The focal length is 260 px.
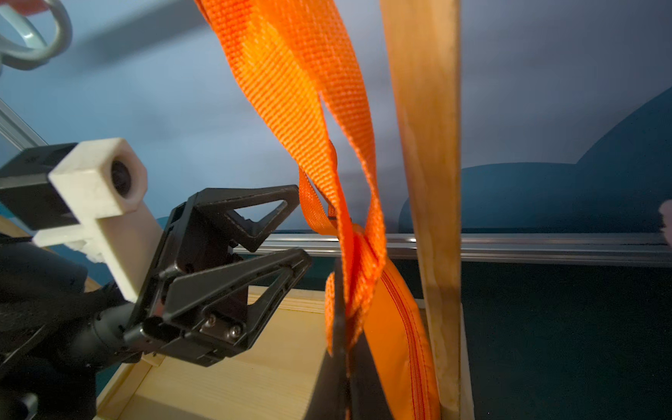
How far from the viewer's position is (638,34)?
23.8 cm

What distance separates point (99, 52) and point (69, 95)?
0.158m

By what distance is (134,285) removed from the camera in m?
0.167

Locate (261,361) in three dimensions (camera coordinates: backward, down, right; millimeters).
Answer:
(-454, 241, -127)

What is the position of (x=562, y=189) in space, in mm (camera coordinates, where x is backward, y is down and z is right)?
(-356, -28, 319)

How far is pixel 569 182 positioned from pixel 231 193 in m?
0.429

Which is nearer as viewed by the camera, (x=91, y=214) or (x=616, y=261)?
(x=91, y=214)

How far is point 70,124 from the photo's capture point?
54.5 cm

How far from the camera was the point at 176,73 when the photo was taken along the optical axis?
0.396 m

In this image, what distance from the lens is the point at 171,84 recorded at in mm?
412

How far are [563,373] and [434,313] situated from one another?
0.349m

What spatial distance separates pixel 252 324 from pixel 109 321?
0.324 ft

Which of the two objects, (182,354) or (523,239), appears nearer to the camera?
(182,354)

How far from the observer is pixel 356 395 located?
0.218 ft

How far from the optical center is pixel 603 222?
370 millimetres

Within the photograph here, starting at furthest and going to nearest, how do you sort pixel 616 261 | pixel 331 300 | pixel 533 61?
1. pixel 616 261
2. pixel 533 61
3. pixel 331 300

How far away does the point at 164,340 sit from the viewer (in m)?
0.160

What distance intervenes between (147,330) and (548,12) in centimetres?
42.0

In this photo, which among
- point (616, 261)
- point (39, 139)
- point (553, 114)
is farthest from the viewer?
point (39, 139)

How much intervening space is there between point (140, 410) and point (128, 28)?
56.9cm

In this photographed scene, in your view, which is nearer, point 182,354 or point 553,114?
point 182,354

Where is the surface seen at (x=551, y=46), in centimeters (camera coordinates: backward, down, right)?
(-26.2, -16.2, 22.9)

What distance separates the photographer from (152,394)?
468 millimetres
